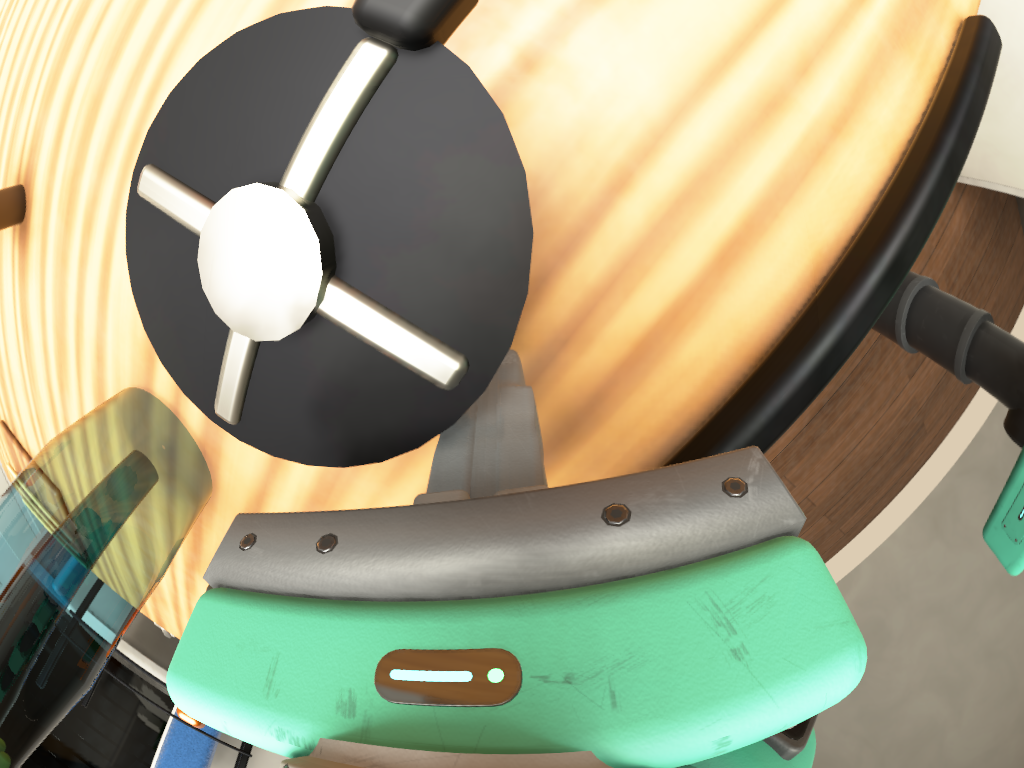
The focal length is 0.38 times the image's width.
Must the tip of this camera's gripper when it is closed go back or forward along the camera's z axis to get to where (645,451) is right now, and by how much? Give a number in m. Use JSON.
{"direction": "forward", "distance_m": 0.049}

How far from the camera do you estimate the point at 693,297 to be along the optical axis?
16.1 centimetres

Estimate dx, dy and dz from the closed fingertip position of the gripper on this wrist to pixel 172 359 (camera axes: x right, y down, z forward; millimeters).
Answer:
(-97, -3, -64)

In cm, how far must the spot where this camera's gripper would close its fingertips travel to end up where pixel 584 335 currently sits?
4.6

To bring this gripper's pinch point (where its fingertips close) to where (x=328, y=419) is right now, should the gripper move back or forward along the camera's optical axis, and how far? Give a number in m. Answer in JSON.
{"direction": "back", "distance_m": 0.057}

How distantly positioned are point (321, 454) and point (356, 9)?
10.9 centimetres

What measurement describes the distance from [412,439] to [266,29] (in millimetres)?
109

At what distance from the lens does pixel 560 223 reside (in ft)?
0.49

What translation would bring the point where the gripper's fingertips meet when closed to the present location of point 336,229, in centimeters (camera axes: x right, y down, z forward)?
(-3.1, -2.9, -7.9)

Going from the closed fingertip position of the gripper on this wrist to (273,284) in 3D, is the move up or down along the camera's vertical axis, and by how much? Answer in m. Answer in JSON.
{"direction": "up", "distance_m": 0.017}

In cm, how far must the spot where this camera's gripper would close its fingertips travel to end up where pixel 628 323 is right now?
6.4

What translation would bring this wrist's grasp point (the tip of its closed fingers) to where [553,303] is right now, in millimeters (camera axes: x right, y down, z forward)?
(24, -30, 12)

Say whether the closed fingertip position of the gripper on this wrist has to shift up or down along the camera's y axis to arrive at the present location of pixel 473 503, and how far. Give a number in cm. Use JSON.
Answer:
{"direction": "down", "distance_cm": 2.5}

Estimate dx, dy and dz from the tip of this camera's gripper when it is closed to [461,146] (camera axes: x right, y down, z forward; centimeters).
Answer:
(-0.4, -4.2, -8.7)

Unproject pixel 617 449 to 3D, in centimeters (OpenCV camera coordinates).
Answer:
(5.6, 3.5, 20.1)

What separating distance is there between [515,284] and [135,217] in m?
0.11

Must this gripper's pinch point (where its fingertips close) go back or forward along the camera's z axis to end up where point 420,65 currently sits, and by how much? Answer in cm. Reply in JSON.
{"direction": "back", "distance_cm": 9.5}

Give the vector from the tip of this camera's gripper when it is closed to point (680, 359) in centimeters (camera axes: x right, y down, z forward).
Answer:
(8.6, -0.8, 2.3)

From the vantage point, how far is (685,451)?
18.8 centimetres

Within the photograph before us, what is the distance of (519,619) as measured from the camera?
4.5 centimetres
